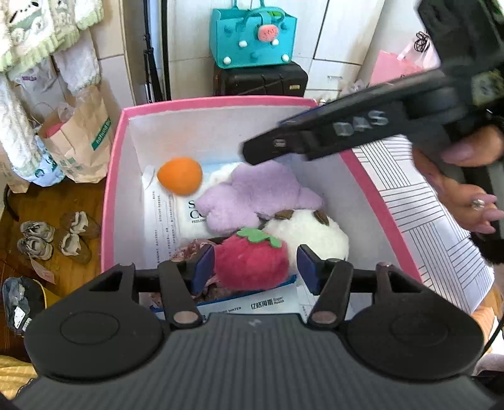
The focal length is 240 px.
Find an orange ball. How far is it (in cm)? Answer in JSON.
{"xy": [181, 175], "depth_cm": 22.9}
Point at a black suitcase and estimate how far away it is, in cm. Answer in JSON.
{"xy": [286, 79], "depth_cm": 80.3}
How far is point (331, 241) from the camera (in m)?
0.186
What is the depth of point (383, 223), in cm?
16.9
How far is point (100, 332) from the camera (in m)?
0.042
